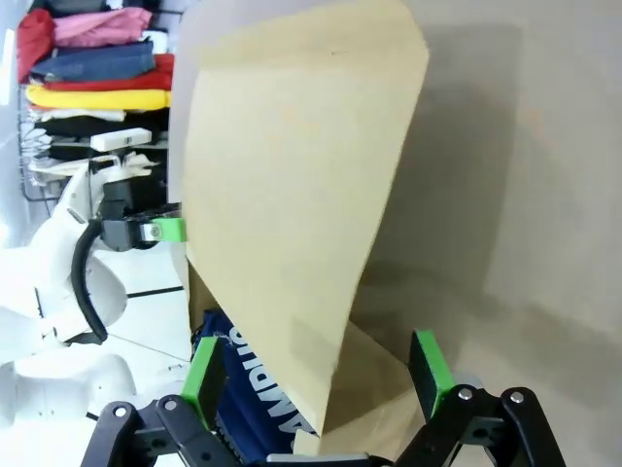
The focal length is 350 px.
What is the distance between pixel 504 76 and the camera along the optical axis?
13.9cm

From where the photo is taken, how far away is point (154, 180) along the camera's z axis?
1.324ft

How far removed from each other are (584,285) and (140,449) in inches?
7.15

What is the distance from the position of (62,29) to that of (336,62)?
181.2 centimetres

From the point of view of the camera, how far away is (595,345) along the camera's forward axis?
0.380 feet

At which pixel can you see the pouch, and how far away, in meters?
(248, 390), 0.287 meters

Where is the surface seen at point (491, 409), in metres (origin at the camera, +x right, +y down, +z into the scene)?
(0.054, 0.051, 0.088)

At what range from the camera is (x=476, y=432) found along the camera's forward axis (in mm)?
89

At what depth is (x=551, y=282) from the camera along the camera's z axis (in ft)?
0.443

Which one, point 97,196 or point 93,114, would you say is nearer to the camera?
point 97,196

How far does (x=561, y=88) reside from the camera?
116mm

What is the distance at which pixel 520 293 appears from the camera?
0.149 m

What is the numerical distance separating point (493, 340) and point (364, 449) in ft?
0.363

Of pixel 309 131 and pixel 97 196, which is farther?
pixel 97 196

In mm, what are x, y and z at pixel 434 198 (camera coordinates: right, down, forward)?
(69, -23, 188)

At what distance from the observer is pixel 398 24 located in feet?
0.361

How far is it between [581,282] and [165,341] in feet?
3.950

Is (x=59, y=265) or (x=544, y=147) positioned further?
(x=59, y=265)
